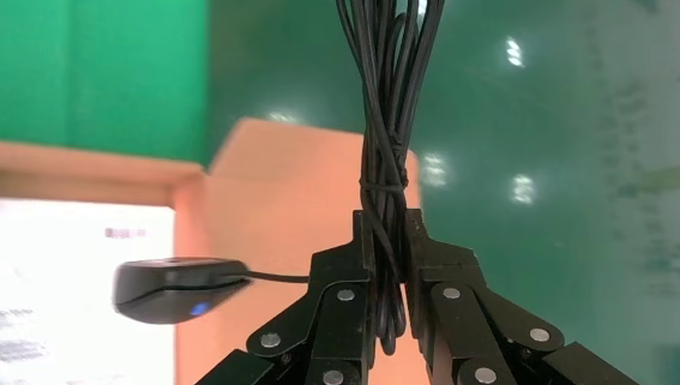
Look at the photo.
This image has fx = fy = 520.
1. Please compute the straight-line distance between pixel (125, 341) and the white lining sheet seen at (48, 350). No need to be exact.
Approx. 5 centimeters.
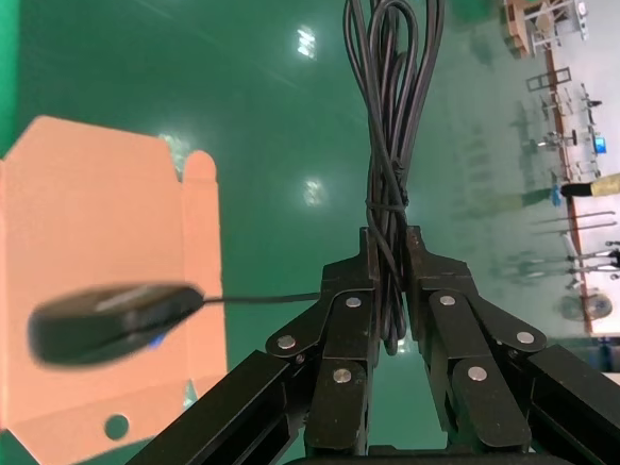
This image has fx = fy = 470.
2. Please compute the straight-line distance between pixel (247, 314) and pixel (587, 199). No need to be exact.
Approx. 577 centimeters.
